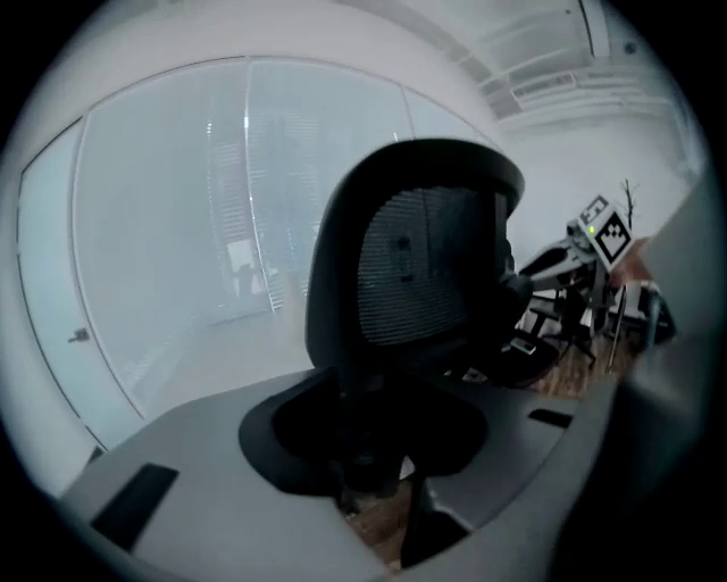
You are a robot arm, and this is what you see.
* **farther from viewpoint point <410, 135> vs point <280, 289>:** point <410, 135>
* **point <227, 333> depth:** 62.0 cm
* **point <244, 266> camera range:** 67.1 cm
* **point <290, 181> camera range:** 69.7 cm
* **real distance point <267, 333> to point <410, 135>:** 152.2 cm
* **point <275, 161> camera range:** 64.3 cm
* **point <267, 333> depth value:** 64.8 cm
